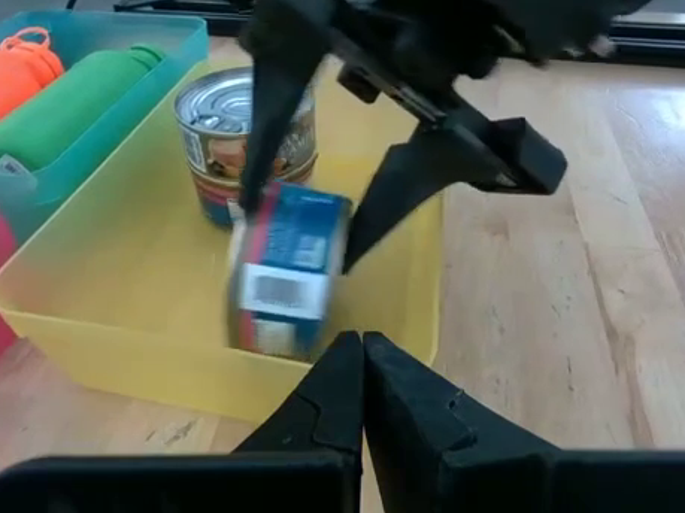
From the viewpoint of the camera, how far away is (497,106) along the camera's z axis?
1.457 feet

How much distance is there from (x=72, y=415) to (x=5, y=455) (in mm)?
31

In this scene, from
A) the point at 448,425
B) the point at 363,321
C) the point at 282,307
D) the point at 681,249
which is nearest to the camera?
the point at 448,425

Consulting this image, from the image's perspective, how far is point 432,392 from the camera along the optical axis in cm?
7.5

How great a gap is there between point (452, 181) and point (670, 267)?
0.174 m

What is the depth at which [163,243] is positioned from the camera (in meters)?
0.304

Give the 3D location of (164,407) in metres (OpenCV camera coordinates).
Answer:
(-0.085, 0.072, 0.224)

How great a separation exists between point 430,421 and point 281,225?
0.142 m

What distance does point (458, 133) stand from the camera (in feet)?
0.700

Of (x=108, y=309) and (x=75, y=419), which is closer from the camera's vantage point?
(x=75, y=419)

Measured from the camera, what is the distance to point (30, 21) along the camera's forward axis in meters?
0.411

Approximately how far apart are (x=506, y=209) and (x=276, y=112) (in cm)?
20.5

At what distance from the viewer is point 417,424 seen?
0.215 feet

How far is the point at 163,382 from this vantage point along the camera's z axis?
8.14 inches

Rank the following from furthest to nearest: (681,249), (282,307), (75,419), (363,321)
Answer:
(681,249), (363,321), (75,419), (282,307)

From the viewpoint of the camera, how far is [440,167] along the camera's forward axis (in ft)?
0.706

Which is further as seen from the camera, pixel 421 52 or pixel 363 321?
pixel 363 321

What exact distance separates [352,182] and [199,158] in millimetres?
119

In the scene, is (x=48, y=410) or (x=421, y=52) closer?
(x=421, y=52)

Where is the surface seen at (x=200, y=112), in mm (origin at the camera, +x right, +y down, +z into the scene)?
(-81, -82, 271)

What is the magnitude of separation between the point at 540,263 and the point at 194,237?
21.7 cm

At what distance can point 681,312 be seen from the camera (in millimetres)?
274

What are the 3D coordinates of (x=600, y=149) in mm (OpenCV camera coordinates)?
(204, -85, 395)
